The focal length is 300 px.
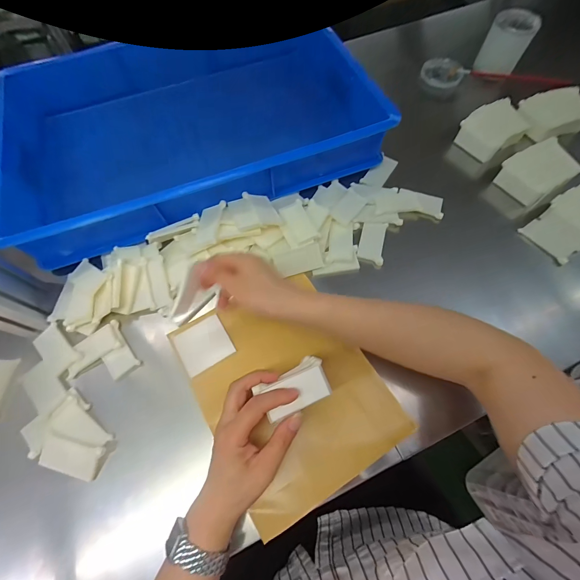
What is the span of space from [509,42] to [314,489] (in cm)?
88.6

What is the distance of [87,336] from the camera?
407 millimetres

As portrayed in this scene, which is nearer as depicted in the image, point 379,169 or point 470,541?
point 470,541

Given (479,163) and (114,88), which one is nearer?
(479,163)

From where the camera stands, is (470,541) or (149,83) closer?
(470,541)

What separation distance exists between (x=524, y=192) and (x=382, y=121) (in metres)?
0.273

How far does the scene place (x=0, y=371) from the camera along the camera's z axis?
389 millimetres

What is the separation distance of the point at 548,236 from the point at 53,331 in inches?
29.54

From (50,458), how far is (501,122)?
82.2cm

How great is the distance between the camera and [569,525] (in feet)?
0.640

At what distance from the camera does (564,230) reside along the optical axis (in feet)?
1.482

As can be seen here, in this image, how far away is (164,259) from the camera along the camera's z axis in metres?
0.434

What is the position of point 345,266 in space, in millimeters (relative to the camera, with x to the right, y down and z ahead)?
(82, -35, 444)

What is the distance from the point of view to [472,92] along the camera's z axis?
2.456ft

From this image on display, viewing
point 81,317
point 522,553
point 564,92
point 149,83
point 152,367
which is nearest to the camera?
point 522,553

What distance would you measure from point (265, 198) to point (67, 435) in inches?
15.96

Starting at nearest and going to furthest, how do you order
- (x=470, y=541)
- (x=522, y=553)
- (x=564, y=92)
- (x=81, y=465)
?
(x=522, y=553) < (x=470, y=541) < (x=81, y=465) < (x=564, y=92)

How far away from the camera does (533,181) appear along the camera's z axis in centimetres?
49.2

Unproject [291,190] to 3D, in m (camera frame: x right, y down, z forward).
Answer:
(0.003, -0.167, 0.499)

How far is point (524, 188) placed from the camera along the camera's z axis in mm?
503

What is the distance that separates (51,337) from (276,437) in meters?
0.341

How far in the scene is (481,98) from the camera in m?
0.738

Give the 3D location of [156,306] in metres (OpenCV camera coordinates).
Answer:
(-0.190, 0.023, 0.423)
